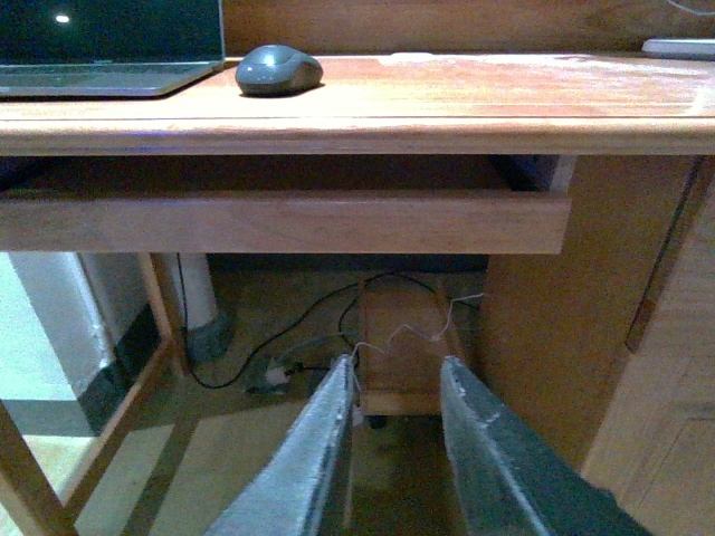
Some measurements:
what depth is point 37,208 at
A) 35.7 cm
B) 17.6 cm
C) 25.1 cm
A)
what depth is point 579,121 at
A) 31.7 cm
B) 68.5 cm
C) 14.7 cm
A)
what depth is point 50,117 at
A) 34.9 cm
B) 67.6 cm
A)
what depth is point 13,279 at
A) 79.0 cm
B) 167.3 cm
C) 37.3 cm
A)
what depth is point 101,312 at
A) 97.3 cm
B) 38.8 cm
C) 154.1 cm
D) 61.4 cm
A)
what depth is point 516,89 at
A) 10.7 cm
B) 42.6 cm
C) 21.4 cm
B)
